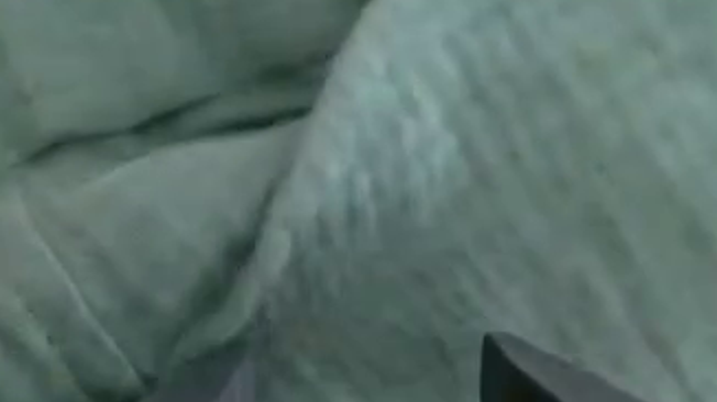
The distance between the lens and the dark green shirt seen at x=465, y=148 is 112 mm.
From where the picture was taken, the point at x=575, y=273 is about 115 mm away.
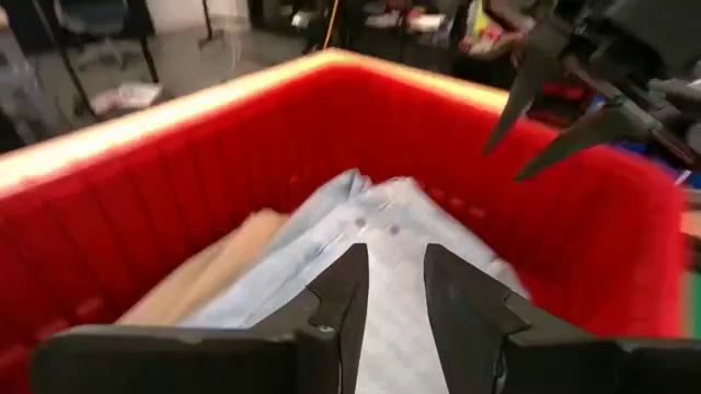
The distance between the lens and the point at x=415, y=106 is 489 mm.
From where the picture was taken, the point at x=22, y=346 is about 318 mm away.
